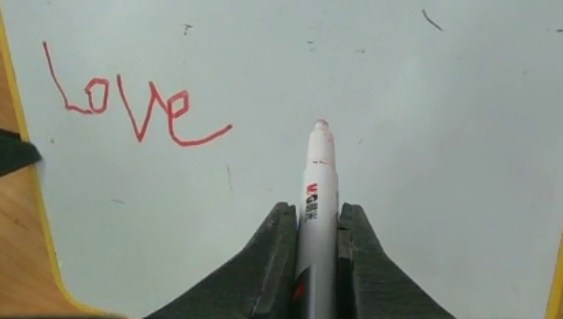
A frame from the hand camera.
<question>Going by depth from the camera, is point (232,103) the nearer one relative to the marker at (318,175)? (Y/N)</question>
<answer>N</answer>
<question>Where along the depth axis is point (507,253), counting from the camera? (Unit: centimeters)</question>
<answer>approx. 29.8 centimeters</answer>
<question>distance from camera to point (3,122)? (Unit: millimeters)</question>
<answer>approx. 621 millimeters</answer>
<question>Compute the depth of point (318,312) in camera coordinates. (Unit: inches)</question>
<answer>approx. 4.1 inches</answer>
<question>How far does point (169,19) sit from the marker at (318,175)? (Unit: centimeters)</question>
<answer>approx. 19.8 centimeters</answer>
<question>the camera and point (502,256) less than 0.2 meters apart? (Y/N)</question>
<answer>N</answer>
